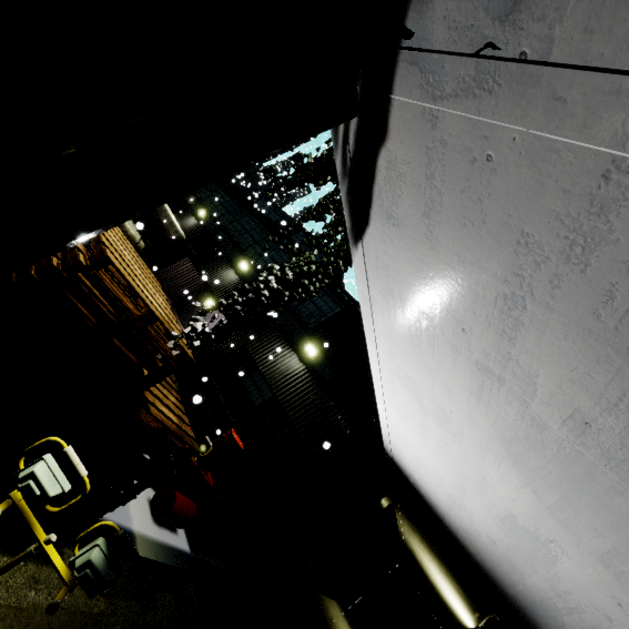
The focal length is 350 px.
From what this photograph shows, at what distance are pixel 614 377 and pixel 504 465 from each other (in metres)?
2.12

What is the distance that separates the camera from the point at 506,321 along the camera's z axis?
2474 millimetres

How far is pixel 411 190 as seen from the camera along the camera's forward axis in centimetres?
262

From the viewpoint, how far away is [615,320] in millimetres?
1766

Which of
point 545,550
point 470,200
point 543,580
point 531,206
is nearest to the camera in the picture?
point 531,206

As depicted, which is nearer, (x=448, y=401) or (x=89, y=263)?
(x=89, y=263)

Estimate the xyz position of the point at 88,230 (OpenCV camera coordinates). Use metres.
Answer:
(-1.38, -0.52, 2.19)

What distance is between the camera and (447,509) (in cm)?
656

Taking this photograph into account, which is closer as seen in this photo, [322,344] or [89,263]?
[89,263]

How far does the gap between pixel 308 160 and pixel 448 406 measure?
3.08m

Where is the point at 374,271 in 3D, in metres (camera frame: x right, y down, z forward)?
(0.67, -0.49, 3.91)

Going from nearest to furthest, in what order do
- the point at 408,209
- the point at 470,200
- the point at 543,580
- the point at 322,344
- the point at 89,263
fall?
1. the point at 470,200
2. the point at 408,209
3. the point at 89,263
4. the point at 543,580
5. the point at 322,344

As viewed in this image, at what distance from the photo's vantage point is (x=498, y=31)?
1.51 meters

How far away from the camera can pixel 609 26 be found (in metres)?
1.19

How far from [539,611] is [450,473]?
2.22 meters

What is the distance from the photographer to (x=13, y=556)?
4.25 metres

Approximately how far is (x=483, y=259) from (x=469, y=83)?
1.05 metres

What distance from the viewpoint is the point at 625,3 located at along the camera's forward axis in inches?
44.4

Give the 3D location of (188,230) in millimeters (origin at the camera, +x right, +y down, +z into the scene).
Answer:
(-6779, -4590, 19115)

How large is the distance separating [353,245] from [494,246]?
1.97m

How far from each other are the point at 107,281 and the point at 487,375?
12.4ft

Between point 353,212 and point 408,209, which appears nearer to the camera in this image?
point 408,209

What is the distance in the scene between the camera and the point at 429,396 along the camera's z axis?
14.6 feet
